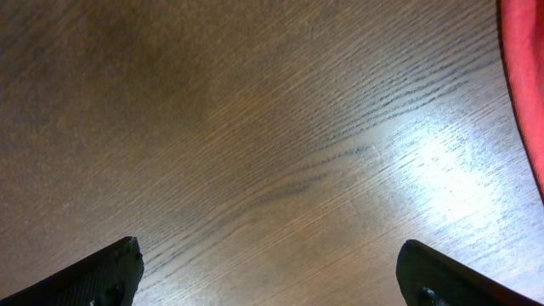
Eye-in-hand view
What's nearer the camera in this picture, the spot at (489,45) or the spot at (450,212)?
spot at (489,45)
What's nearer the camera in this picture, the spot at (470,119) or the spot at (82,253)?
spot at (470,119)
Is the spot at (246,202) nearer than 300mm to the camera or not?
yes
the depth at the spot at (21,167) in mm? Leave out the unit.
193
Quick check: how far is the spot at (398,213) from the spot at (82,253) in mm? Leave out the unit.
254
